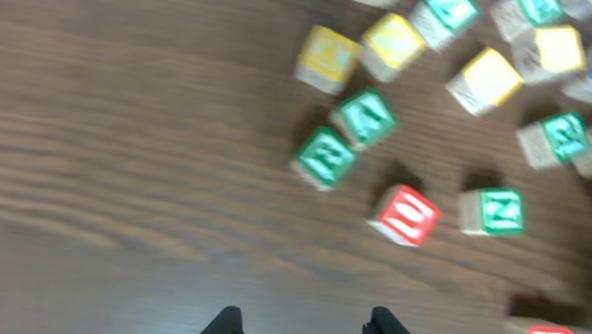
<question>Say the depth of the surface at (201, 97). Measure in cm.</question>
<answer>30.6 centimeters</answer>
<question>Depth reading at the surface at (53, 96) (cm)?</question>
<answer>29.8 centimeters</answer>
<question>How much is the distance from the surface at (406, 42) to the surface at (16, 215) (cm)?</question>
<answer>28.8 centimeters</answer>
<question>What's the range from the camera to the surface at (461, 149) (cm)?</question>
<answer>31.6 centimeters</answer>
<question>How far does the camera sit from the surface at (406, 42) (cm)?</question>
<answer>29.1 centimeters</answer>
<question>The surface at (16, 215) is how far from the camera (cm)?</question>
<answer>28.5 centimeters</answer>
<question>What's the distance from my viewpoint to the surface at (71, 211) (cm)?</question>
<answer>28.8 centimeters</answer>
